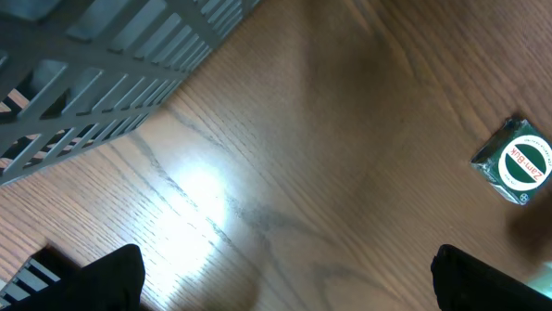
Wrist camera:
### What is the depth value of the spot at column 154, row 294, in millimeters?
332 mm.

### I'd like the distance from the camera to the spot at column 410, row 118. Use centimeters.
30.5 cm.

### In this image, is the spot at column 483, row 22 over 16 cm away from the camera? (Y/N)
Y.

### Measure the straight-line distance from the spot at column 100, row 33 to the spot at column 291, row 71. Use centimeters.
20.9 cm.

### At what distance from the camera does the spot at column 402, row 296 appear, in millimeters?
336 mm.

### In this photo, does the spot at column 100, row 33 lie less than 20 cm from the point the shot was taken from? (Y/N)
Y.

